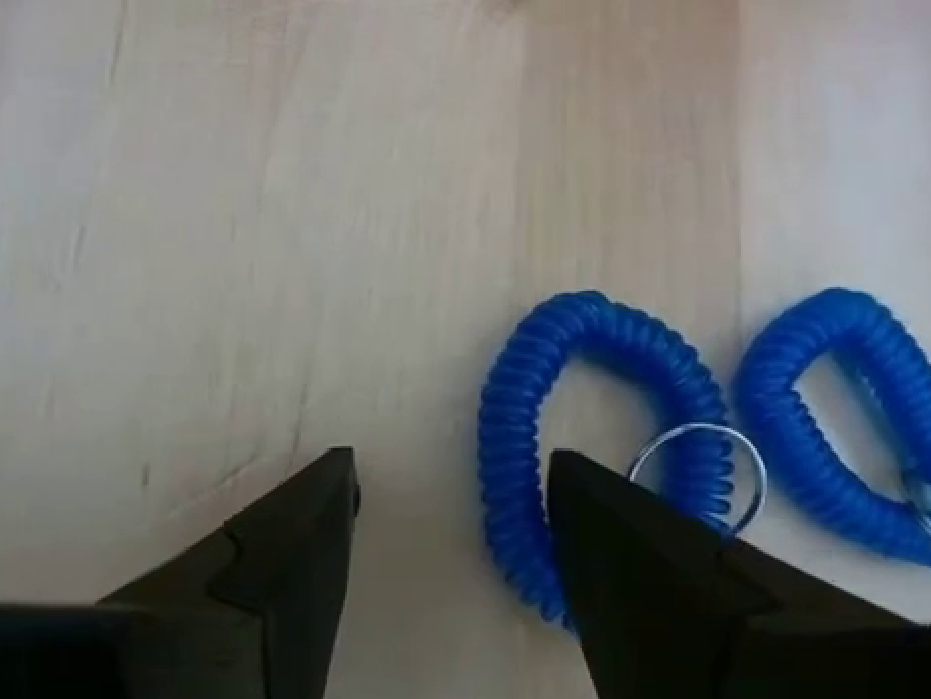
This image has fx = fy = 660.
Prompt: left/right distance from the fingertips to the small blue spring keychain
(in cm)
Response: 7.3 cm right

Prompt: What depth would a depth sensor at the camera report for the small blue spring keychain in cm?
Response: 11.9 cm

